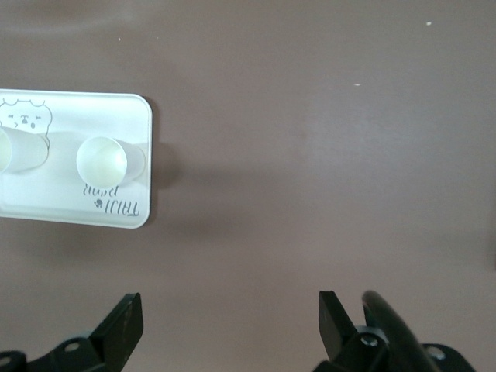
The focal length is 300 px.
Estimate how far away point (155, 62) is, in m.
0.479
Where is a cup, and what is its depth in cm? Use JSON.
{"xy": [109, 162], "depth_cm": 47.5}
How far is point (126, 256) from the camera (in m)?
0.521
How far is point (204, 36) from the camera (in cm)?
46.5
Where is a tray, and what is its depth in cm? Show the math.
Pixel: (50, 191)
Edge pixels: (72, 223), (77, 92)
Span in pixels = √((77 - 72)² + (223 - 92)²) = 131 px
Actual span ≈ 22.4 cm
Distance = focal length × actual span / span in pixels = 300 × 22.4 / 131 = 51.3 cm
